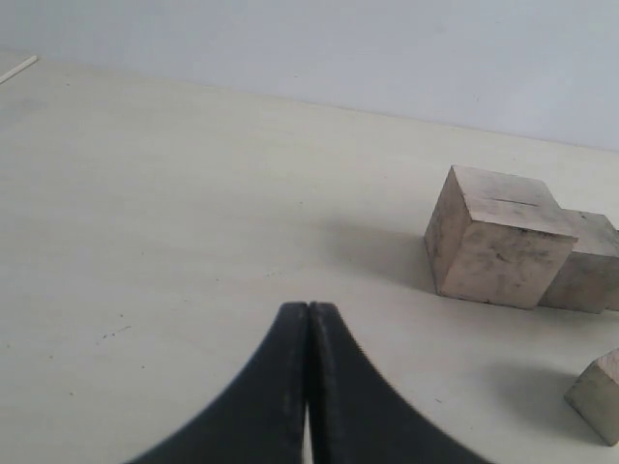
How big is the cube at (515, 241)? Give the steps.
Physical size ≈ 11.2 cm
Edge pixels: (428, 226), (571, 252)
Size in the image = √((571 - 428)² + (252 - 226)²) = 145 px
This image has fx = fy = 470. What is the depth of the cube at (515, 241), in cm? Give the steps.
Depth = focal length × physical size / size in the image = 470 × 11.2 / 145 = 36.3 cm
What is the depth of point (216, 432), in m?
0.064
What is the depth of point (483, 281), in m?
0.368
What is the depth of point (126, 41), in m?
0.653
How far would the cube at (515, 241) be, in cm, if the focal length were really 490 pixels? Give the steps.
Depth = focal length × physical size / size in the image = 490 × 11.2 / 145 = 37.8 cm
